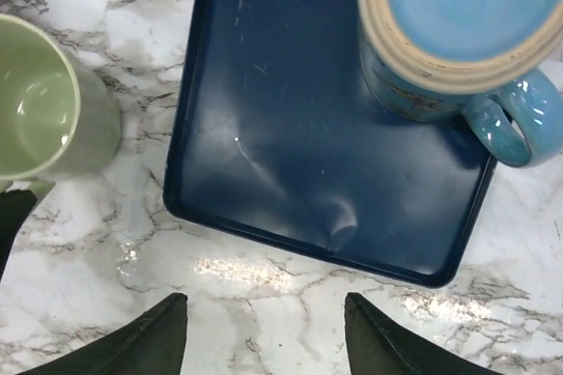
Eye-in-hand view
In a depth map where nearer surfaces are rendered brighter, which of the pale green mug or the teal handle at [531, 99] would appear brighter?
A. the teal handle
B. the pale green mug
A. the teal handle
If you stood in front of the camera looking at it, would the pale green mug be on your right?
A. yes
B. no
A. yes
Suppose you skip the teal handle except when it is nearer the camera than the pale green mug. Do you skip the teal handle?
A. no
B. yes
A. no
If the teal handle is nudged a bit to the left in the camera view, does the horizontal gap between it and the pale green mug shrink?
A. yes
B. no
A. yes
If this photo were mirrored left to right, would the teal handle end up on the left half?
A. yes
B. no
A. yes
